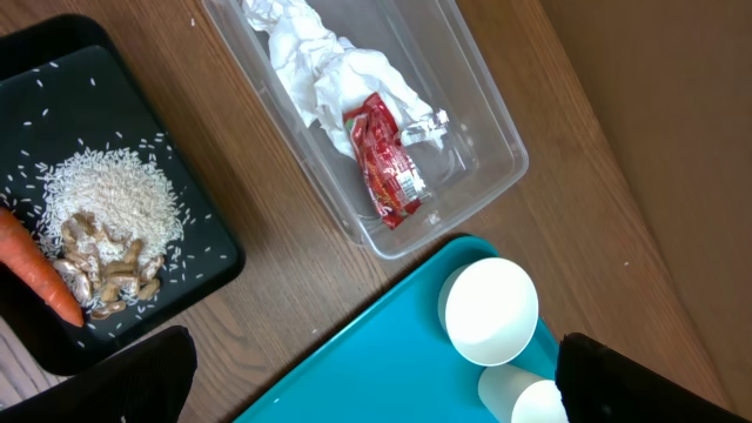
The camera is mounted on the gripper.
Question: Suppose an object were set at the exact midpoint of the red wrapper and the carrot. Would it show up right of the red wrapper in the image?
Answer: no

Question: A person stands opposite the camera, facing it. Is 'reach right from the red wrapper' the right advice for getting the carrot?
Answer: yes

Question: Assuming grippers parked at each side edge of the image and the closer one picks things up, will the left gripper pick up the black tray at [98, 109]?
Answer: yes

